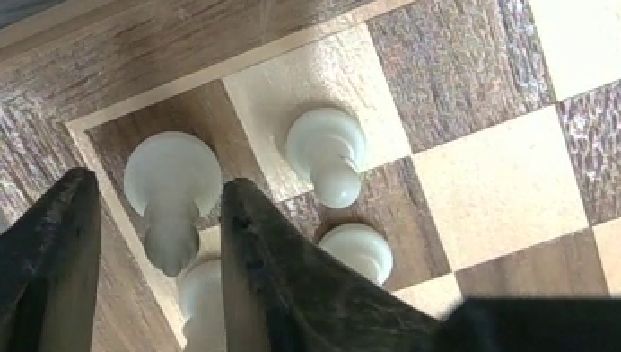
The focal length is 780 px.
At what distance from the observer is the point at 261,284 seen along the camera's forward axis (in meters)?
0.09

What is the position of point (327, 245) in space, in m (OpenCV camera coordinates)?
(0.003, 0.014, 0.168)

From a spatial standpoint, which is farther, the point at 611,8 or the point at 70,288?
the point at 611,8

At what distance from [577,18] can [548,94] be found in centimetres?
1.6

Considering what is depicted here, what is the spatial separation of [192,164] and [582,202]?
3.23 inches

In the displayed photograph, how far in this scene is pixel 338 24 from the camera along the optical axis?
5.93 inches

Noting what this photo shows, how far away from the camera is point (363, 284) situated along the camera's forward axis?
0.312 feet

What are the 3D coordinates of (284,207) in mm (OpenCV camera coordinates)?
(-6, 6, 167)

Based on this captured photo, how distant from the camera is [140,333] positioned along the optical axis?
0.584ft

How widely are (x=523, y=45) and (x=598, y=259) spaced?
53 millimetres

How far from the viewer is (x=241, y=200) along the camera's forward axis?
127 mm

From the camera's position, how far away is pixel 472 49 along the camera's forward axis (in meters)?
0.16

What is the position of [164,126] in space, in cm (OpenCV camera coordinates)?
(-3.0, -1.0, 15.5)

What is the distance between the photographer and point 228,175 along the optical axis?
16.2 centimetres

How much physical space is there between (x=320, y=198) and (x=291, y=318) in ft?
0.24

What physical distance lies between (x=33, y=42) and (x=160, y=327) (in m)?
0.07

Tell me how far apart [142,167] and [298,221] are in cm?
3.6

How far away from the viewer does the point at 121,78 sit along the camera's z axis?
0.491 feet

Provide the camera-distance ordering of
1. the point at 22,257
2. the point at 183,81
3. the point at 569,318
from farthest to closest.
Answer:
the point at 183,81 → the point at 22,257 → the point at 569,318

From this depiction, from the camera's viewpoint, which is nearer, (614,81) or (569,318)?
(569,318)

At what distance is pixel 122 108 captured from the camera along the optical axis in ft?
0.50

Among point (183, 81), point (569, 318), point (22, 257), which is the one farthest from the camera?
point (183, 81)
